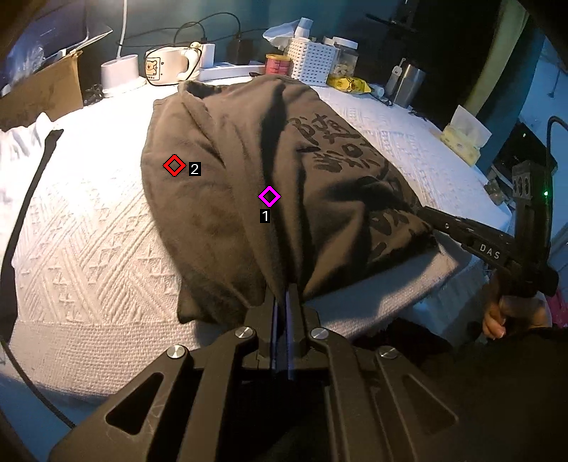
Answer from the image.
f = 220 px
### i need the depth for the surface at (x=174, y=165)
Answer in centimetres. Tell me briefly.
About 16.0 cm from the camera.

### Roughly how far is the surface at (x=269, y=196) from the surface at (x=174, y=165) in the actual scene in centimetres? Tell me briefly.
About 8.8 cm.

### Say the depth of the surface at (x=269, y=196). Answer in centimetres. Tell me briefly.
Roughly 14.7 cm.

